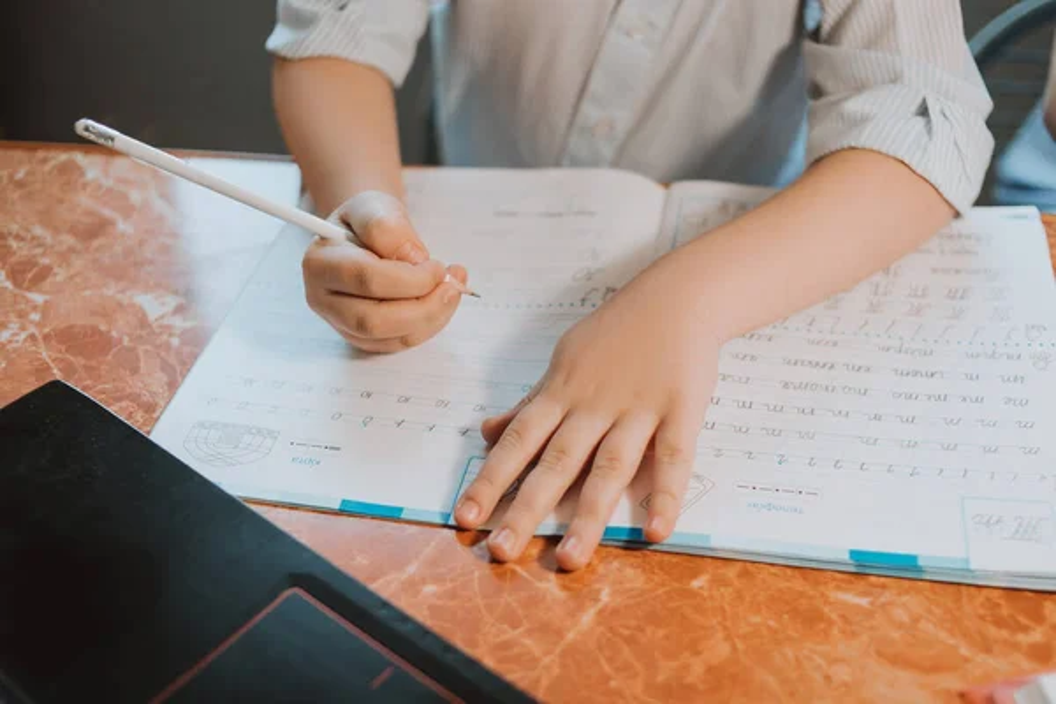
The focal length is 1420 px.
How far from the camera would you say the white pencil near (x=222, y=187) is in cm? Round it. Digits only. 55
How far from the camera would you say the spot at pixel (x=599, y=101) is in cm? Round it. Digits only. 79
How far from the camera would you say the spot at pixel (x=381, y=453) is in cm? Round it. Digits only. 54
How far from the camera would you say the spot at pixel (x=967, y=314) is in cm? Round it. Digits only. 60
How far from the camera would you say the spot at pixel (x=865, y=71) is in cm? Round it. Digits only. 67
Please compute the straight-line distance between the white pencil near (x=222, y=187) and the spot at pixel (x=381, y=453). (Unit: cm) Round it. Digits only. 12
